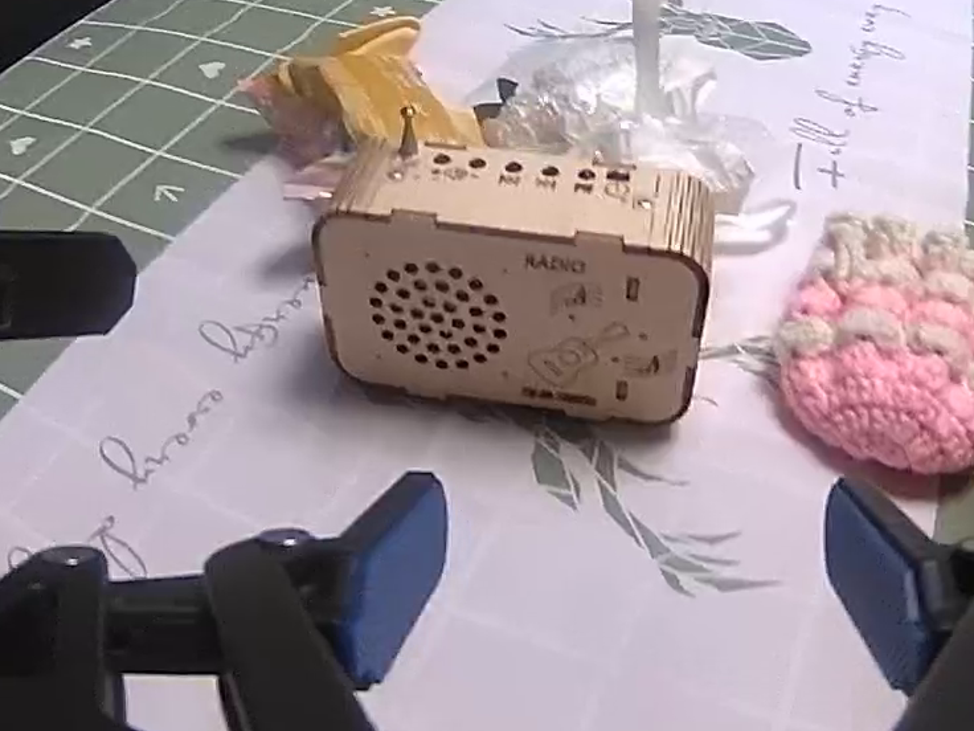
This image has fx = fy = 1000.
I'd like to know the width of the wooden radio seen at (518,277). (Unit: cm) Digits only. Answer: 7.7
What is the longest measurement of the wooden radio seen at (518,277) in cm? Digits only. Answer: 11.3
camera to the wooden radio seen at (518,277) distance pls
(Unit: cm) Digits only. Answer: 27.6
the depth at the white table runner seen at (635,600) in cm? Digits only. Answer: 26.2
